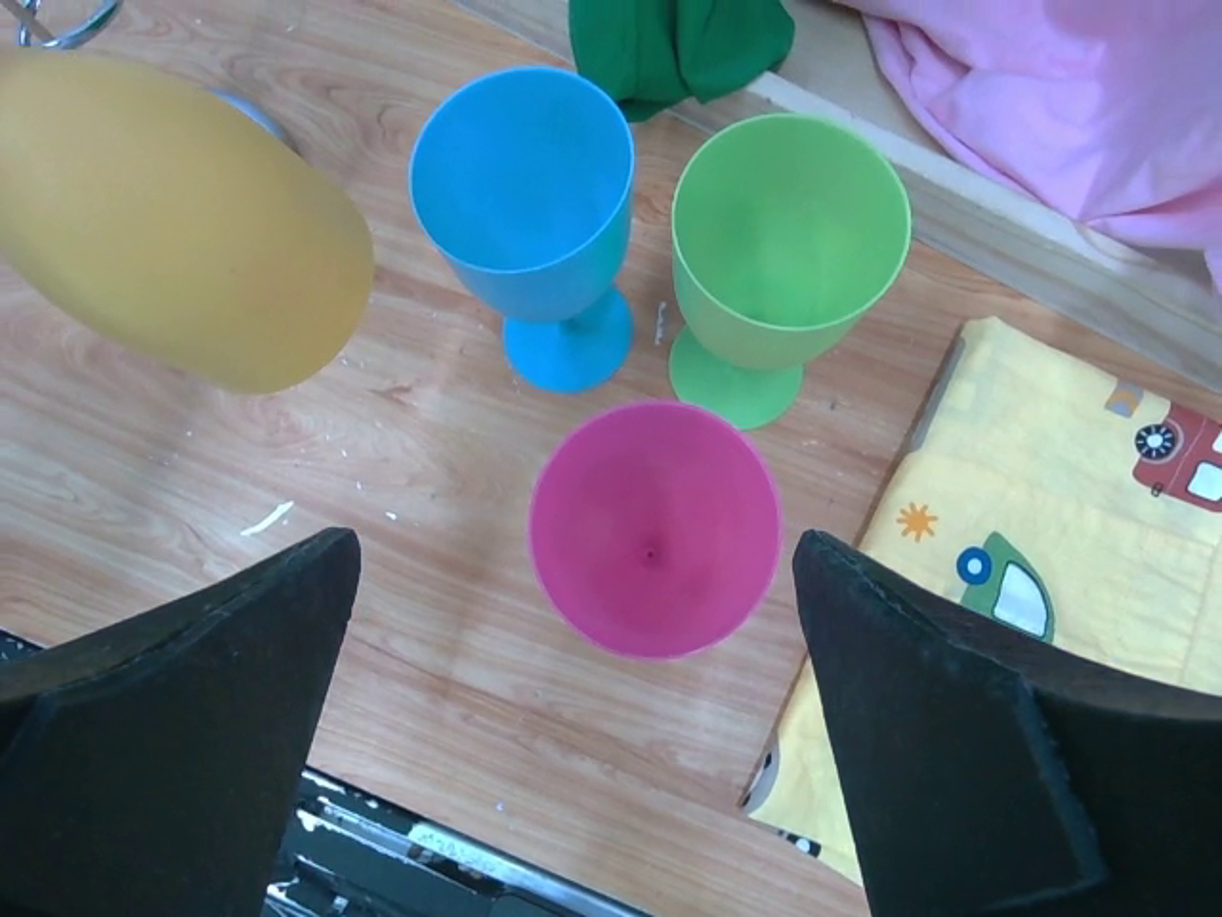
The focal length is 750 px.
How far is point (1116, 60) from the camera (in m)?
0.40
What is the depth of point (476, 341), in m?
0.43
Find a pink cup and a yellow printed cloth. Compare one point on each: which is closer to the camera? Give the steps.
Pink cup: at (655, 511), depth ≈ 32.2 cm
Yellow printed cloth: at (1054, 495), depth ≈ 38.2 cm
Compare the depths: 32.2 < 38.2
Closer: pink cup
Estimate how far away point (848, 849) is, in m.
0.36
